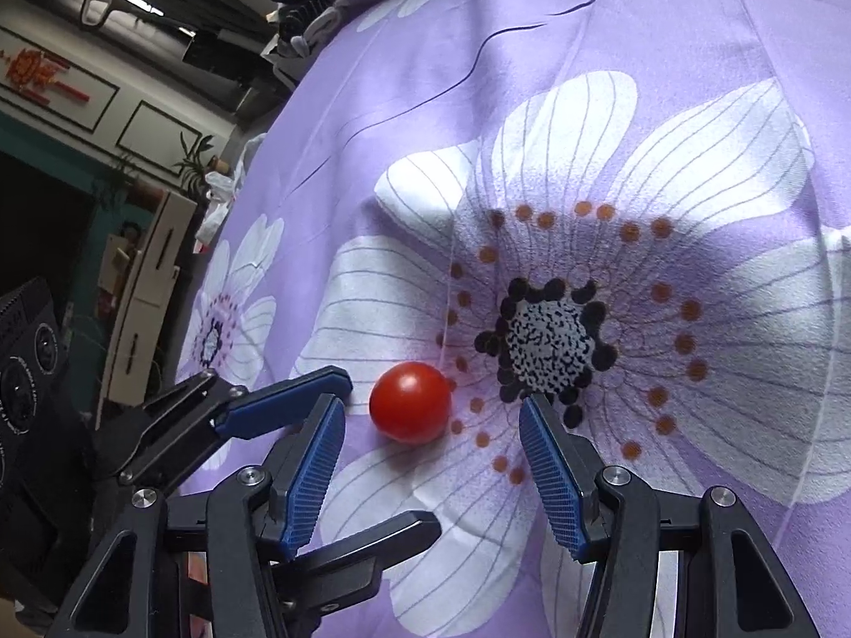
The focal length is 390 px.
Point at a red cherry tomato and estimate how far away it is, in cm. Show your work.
Position in the image: (410, 399)
Opposite edges: (398, 441), (424, 363)
Span in pixels = √((424 - 398)² + (441 - 363)²) = 82 px
Actual span ≈ 3.1 cm
Distance from the camera = focal length × actual span / span in pixels = 390 × 3.1 / 82 = 14.7 cm
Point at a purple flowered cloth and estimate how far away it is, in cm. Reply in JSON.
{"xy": [619, 171], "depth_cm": 10.8}
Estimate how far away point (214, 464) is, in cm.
23.6
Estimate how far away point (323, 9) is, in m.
0.445
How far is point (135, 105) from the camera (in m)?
1.510
